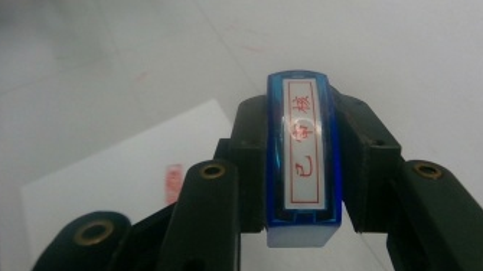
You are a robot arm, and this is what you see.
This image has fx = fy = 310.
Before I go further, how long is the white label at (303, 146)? 3.7 cm
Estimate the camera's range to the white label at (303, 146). 8.7 cm
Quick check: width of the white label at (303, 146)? 1.0 cm
